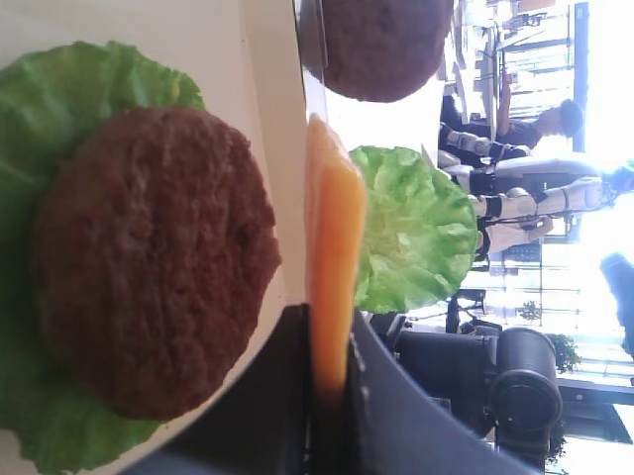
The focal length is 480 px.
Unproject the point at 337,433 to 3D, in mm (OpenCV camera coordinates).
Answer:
(3, 39, 88)

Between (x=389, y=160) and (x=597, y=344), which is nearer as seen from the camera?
(x=389, y=160)

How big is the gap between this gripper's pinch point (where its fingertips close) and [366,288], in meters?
0.218

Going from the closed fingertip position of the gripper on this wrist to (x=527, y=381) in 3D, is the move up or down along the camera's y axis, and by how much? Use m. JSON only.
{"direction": "down", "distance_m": 0.115}

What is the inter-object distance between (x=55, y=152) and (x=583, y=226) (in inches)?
199.21

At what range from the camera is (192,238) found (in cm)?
14.0

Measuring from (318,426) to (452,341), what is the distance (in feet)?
1.415

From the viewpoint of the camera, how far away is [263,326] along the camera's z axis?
264 millimetres

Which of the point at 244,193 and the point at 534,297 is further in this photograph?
the point at 534,297

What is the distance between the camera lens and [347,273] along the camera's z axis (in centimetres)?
7.7

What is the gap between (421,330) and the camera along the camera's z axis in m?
0.518

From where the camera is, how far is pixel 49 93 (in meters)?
0.120

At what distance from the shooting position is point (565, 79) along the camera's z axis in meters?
4.225

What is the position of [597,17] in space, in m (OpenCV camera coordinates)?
(2.337, -1.667, 4.087)

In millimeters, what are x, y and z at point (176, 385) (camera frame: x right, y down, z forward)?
(-39, 47, 135)

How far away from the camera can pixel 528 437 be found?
43.6 cm

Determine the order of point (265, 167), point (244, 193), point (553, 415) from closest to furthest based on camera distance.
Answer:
point (244, 193), point (265, 167), point (553, 415)

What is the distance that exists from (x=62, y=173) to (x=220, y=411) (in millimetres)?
70

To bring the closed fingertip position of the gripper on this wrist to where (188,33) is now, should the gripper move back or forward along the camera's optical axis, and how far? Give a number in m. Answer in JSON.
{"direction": "forward", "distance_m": 0.087}

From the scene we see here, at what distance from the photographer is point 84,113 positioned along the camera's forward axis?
13.0 centimetres

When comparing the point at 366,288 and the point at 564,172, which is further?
the point at 564,172

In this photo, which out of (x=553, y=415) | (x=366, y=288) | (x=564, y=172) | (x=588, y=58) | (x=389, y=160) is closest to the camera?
(x=389, y=160)

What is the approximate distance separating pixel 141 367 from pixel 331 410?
5.9 centimetres

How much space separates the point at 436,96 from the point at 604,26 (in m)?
3.885

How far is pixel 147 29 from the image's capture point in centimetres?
18.6

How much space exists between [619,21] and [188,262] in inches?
192.54

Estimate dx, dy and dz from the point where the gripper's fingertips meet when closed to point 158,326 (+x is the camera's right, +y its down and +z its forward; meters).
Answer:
(-0.043, 0.001, 0.007)
